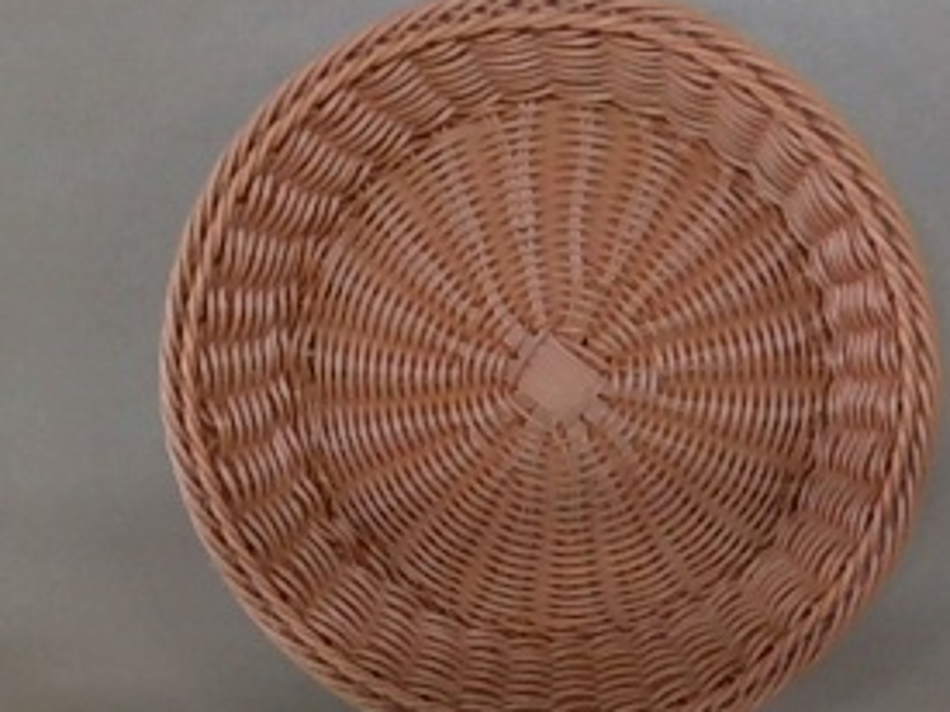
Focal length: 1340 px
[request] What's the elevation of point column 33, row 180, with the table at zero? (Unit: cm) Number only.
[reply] 0.0
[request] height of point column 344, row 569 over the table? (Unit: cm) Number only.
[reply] 1.8
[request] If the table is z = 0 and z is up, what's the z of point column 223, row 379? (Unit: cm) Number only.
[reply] 4.0
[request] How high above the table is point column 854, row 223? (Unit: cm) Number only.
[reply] 4.8
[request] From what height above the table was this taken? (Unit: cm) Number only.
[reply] 55.2
